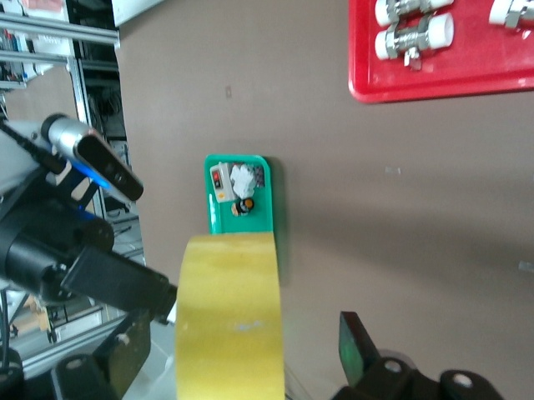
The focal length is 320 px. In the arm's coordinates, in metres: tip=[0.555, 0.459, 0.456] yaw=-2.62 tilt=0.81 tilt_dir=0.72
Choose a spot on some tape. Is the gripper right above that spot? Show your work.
Tape: pixel (229, 317)
Spot straight below the gripper: (247, 318)
Error right in the picture ≈ -0.004 m
Error up in the picture ≈ 0.003 m
Picture right, in the arm's axes = (cos(yaw), sin(yaw)) = (cos(-2.62), sin(-2.62)) = (-0.867, -0.498)
Picture up, in the arm's axes = (-sin(yaw), cos(yaw)) = (0.498, -0.867)
Move = error right × picture right + error up × picture up = -0.004 × (-0.867, -0.498) + 0.003 × (0.498, -0.867) = (0.005, -0.001) m
New position = tip + move = (0.555, 0.459) + (0.005, -0.001) = (0.560, 0.458) m
Length of the move = √(0.005² + (-0.001)²) = 0.005 m
Lined up (within 0.02 m)? 0.005 < 0.02, so yes
